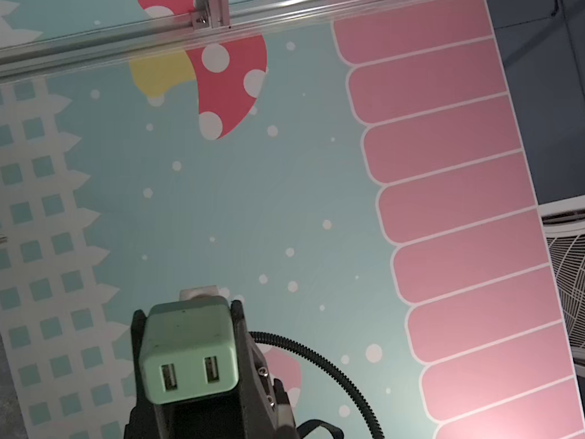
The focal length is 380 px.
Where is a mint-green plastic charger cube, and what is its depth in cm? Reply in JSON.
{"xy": [189, 340], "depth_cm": 16.9}
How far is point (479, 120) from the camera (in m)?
0.697
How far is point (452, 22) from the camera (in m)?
0.699
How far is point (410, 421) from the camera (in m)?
0.669
